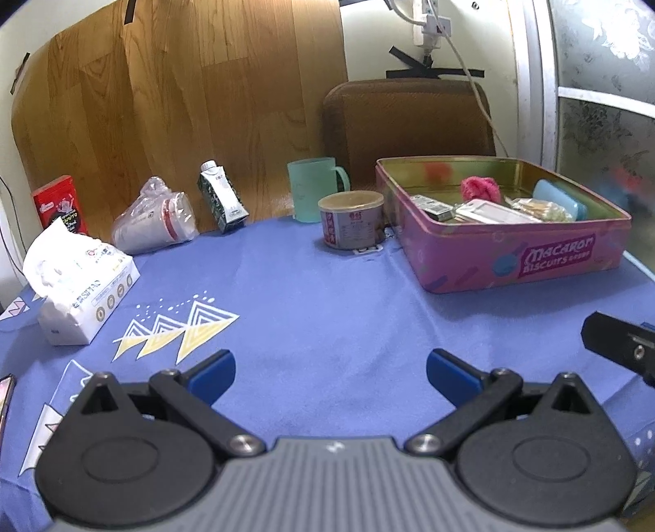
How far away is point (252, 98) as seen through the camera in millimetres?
485

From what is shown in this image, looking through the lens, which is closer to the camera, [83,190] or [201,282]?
[201,282]

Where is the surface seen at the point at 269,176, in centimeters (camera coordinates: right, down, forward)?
(-11.0, -17.1, 56.1)

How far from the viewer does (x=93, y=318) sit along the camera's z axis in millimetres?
271

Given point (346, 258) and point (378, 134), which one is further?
point (378, 134)

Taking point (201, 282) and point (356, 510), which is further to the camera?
point (201, 282)

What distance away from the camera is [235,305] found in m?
0.300

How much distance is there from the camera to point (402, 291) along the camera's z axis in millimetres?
280

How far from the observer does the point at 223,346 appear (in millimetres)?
246

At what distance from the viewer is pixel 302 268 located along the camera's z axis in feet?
1.130

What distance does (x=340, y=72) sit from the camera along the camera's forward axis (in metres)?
0.484

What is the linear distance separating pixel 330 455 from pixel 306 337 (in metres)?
0.192

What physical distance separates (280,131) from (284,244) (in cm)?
24.9

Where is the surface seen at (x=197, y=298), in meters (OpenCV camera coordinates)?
(-0.145, 0.035, 0.318)

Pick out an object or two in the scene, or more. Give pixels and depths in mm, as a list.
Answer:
- blue-clothed bench [328,303]: 283 mm
- pink tin [513,262]: 252 mm

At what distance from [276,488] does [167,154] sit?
0.605m

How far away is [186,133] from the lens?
494mm

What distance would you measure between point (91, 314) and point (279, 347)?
232 millimetres
